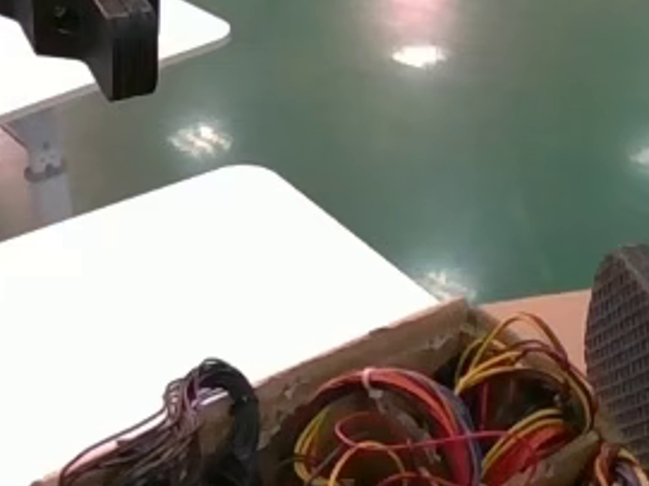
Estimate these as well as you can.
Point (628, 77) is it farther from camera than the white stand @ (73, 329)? yes
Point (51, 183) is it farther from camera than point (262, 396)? yes
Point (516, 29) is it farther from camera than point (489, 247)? yes
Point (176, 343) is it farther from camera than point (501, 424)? yes
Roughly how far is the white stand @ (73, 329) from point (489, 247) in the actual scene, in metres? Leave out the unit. 1.30
